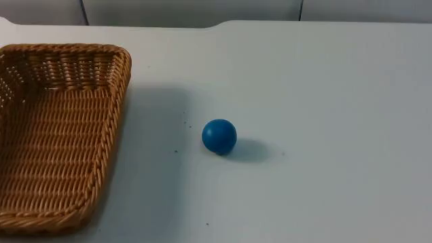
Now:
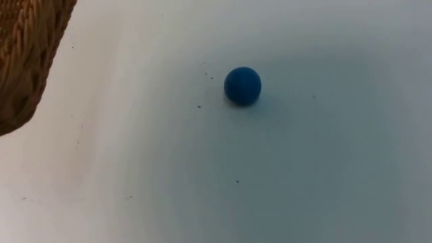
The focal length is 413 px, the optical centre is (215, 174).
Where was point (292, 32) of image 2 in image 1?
[266, 94]
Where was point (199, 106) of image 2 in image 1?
[176, 151]
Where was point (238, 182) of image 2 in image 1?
[209, 225]
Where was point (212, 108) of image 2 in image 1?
[188, 154]
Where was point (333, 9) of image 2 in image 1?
[303, 79]
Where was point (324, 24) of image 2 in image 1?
[294, 91]
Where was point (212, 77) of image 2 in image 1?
[189, 126]
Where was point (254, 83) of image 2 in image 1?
[229, 134]
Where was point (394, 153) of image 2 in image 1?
[354, 210]
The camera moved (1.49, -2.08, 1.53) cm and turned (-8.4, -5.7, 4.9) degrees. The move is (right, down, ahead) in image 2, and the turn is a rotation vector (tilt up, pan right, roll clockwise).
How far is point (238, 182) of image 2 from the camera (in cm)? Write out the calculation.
Match in image 1: (209, 225)
Lens distortion: small
With the camera's turn undone = (209, 225) rotated by (8.4, 5.7, -4.9) degrees = (252, 163)
Parallax in y = 163 - 182 = -19 px
Pixels from centre = 163 - 174 = -11 px
Depth = (focal length * move down - pixels from centre * move ahead) / parallax = (413 * (-2.08) - (-11) * 1.53) / (-19) = (-859.04 - (-16.83)) / (-19) = -842.21 / (-19) = 44.3 cm
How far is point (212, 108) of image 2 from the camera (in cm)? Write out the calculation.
Match in image 1: (188, 154)
Lens distortion: small
With the camera's turn undone = (188, 154) rotated by (8.4, 5.7, -4.9) degrees = (225, 93)
Parallax in y = 93 - 108 = -15 px
Pixels from centre = 93 - 174 = -81 px
Depth = (focal length * move down - pixels from centre * move ahead) / parallax = (413 * (-2.08) - (-81) * 1.53) / (-15) = (-859.04 - (-123.93)) / (-15) = -735.11 / (-15) = 49.0 cm
